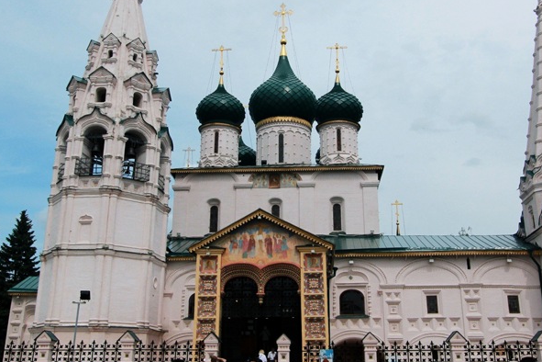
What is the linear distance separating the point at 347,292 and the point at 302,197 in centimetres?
526

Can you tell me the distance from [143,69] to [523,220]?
1876cm

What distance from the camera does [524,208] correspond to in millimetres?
27332

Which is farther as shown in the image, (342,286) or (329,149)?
(329,149)

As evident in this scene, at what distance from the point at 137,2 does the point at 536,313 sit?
22318 mm

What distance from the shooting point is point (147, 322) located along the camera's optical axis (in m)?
23.6

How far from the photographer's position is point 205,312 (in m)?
21.9

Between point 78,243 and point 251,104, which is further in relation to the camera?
point 251,104

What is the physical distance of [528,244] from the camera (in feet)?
83.7

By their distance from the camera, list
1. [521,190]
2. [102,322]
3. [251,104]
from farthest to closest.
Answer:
[251,104] > [521,190] > [102,322]

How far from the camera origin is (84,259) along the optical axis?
75.4 ft

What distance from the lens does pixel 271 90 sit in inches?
1241

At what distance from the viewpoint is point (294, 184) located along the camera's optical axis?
28755 millimetres

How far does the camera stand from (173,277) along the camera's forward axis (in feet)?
86.3

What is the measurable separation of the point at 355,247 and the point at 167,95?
10757 millimetres

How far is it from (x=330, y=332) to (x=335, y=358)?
106 cm

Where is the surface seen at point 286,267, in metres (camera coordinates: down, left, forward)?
(3.25, -0.60, 22.54)

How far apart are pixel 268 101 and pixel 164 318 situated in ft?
40.1

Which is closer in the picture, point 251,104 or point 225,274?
point 225,274

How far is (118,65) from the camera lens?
25.6 m

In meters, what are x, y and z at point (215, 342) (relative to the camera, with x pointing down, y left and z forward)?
(4.58, 1.56, 17.29)

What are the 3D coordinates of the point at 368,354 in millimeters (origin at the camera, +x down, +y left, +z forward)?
(4740, -2676, 16424)

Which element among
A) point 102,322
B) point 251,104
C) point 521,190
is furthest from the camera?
point 251,104
